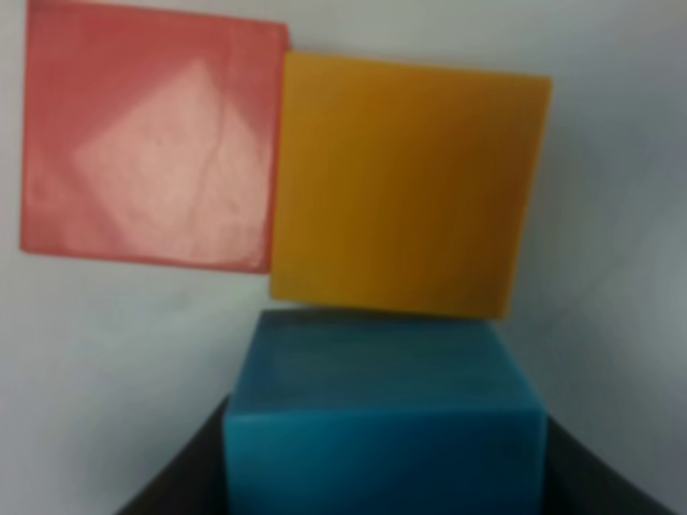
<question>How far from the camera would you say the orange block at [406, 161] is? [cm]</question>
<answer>10.6 cm.</answer>
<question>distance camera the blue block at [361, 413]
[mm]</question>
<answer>91 mm.</answer>
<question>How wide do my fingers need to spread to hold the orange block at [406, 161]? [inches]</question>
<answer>1.6 in.</answer>
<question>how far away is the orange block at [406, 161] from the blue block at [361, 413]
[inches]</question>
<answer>1.6 in.</answer>
